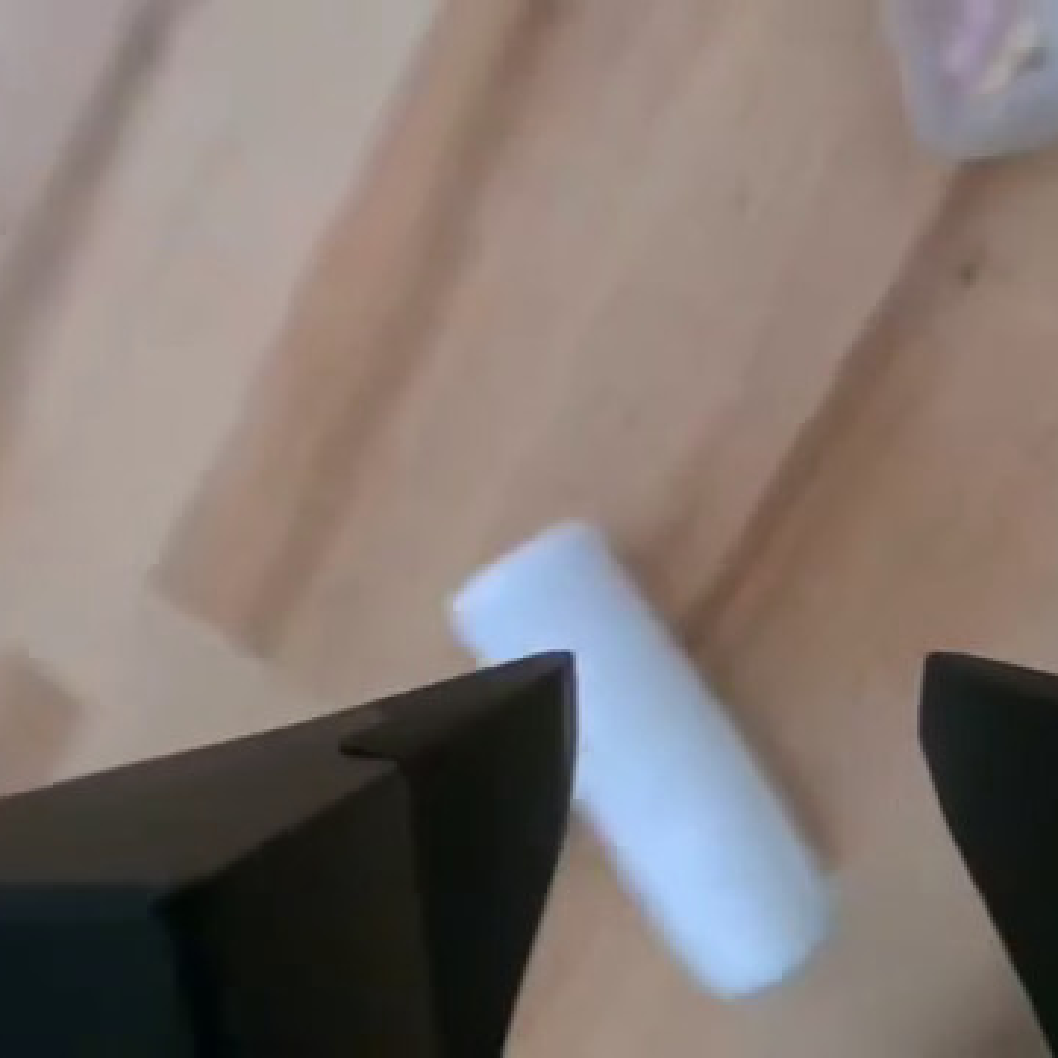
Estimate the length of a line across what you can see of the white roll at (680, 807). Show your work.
Actual size ≈ 9.0 cm
Endpoints: (513, 554), (790, 973)
Apparent size = √((790 − 513)² + (973 − 554)²) = 502 px
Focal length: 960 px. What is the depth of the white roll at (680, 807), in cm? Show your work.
Distance from the camera = focal length × actual size / apparent size = 960 × 9.0 / 502 = 17.2 cm
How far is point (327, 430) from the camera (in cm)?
17.6
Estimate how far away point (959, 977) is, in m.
0.168
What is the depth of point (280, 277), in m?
0.174
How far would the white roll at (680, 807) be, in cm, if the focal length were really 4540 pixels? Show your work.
Distance from the camera = focal length × actual size / apparent size = 4540 × 9.0 / 502 = 81.4 cm
